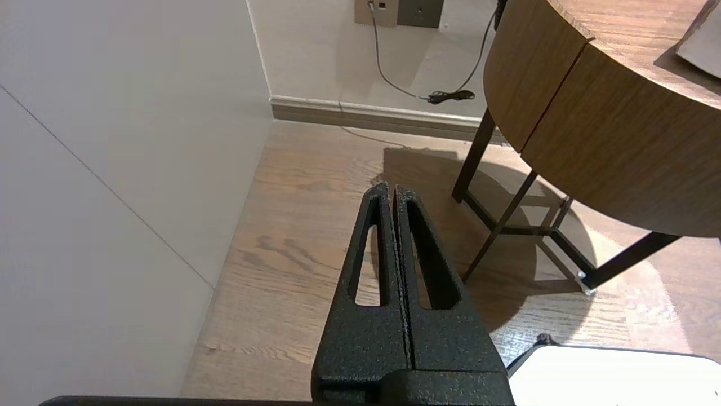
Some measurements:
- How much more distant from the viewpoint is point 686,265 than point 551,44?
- 46.6 cm
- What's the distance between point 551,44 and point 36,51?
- 48.4 cm
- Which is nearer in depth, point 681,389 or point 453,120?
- Point 681,389
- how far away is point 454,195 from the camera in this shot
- 89.1 cm
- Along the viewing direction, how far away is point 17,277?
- 34.7 cm
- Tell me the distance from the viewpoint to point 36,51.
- 34.0 cm
